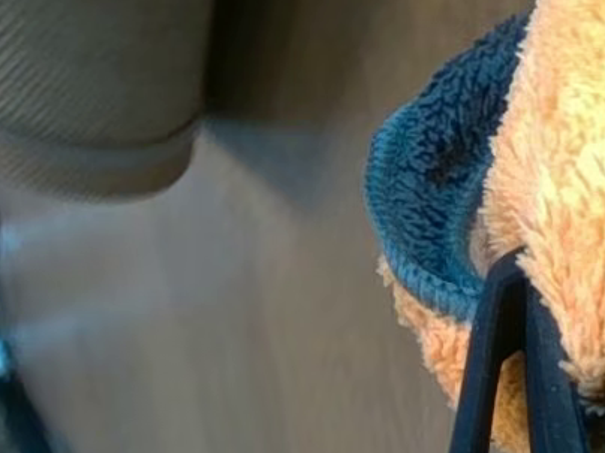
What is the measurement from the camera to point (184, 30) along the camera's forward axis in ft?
0.990

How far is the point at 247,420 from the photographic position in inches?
21.52

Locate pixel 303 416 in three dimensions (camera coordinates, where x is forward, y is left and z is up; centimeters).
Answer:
(47.1, -0.1, -9.2)

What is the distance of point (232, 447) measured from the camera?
59.0 centimetres

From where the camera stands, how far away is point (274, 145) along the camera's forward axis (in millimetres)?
385

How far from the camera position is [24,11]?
269 millimetres

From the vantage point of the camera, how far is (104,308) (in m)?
0.709

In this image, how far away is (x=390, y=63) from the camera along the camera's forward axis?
0.980 ft

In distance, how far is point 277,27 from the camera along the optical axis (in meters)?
0.343

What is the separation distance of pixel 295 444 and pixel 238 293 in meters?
0.083

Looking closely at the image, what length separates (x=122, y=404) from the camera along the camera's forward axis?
788 mm

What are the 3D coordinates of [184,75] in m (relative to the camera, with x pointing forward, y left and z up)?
(0.319, 0.035, 0.046)

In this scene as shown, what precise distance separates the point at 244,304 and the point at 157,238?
9.2 centimetres

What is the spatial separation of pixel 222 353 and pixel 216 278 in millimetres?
55

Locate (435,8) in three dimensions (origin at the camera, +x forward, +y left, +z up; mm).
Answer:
(270, -37, 60)
